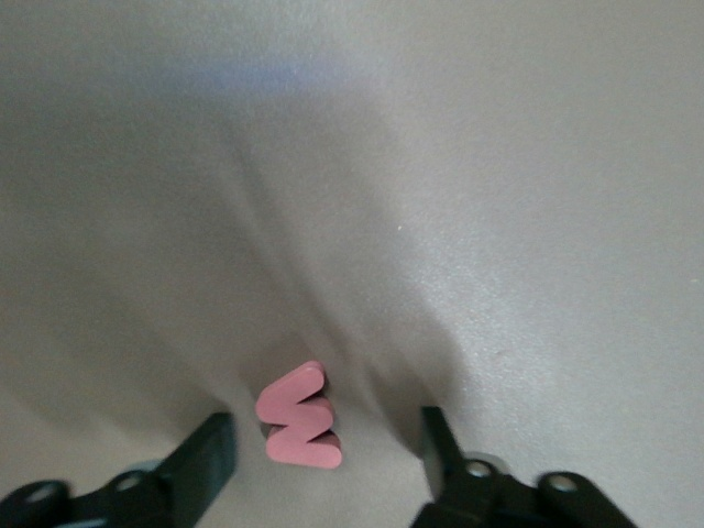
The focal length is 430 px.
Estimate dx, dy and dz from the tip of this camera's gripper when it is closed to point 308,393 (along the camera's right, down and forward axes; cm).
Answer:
(-0.4, -1.8, -2.6)

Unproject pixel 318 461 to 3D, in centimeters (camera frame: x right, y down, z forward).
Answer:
(-1.2, 6.5, 14.1)

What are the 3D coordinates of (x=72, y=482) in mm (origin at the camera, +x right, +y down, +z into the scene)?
(-98, 75, 146)

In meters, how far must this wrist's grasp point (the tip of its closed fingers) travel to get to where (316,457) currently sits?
0.02

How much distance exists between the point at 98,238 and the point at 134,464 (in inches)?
3.10

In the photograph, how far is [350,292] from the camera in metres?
0.14

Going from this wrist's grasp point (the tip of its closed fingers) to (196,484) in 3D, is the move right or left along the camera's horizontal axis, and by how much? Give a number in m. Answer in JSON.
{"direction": "left", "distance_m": 0.034}

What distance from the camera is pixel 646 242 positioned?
5.64 inches

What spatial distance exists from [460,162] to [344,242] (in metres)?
0.04

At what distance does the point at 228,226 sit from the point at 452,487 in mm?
99

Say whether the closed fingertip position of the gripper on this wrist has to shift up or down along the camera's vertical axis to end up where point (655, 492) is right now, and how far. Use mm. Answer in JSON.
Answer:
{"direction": "down", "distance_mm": 24}

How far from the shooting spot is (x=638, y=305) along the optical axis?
0.479 feet

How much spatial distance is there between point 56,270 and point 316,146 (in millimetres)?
93

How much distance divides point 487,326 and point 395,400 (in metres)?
0.04

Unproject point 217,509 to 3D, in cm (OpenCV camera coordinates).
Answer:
(-4.9, 8.7, 15.0)

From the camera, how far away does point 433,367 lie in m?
0.15

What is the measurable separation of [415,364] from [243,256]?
68 millimetres

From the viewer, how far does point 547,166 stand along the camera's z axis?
0.14 meters

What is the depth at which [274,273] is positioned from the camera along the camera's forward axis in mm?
139

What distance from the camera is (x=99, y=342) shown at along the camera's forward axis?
140 mm

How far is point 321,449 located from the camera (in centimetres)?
14.0

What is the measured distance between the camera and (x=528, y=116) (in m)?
0.14
